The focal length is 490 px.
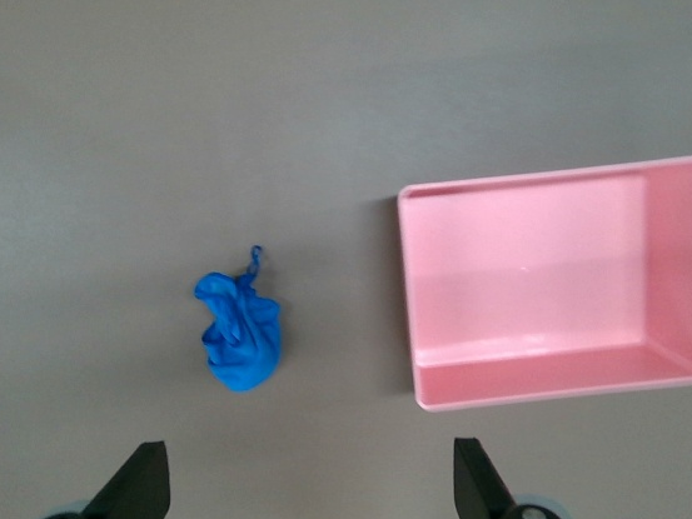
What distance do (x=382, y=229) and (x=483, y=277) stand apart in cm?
14.0

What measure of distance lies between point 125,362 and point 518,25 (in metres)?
0.633

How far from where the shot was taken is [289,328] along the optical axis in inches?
24.27

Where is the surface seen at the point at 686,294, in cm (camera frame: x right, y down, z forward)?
(39.2, 4.0, 55.4)

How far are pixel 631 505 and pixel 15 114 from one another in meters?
0.945

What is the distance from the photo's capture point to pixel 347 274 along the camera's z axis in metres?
0.605

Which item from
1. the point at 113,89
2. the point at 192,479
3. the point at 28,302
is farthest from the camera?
the point at 192,479

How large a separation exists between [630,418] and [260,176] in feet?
1.892

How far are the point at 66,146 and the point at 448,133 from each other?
45.7 centimetres

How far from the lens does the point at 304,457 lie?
0.643 meters

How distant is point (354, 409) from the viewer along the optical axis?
633mm

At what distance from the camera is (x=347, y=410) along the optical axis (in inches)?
24.94

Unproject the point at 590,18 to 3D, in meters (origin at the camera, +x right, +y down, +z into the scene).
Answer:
(0.281, -0.278, 0.561)

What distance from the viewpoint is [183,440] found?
638 millimetres

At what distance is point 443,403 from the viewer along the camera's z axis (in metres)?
0.535

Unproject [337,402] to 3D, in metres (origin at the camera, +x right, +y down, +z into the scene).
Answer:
(-0.011, 0.188, 0.632)

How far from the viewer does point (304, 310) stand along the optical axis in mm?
613

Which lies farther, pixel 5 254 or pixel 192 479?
pixel 192 479

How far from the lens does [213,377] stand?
0.626m

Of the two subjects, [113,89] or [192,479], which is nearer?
[113,89]

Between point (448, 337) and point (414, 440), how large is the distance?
0.493ft

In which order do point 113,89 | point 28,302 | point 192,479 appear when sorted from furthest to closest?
point 192,479 → point 28,302 → point 113,89

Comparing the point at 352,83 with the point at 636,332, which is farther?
the point at 636,332
